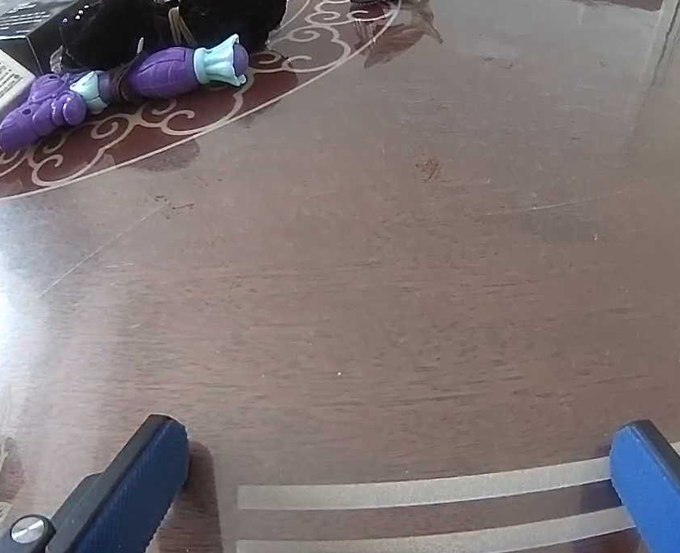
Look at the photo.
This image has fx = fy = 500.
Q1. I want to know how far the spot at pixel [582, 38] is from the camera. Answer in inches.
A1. 9.1

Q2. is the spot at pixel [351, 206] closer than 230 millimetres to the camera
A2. Yes

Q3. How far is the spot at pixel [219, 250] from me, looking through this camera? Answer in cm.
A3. 15.7

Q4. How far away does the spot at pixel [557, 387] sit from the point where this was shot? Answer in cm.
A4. 11.8

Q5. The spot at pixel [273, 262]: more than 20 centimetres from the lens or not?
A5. No

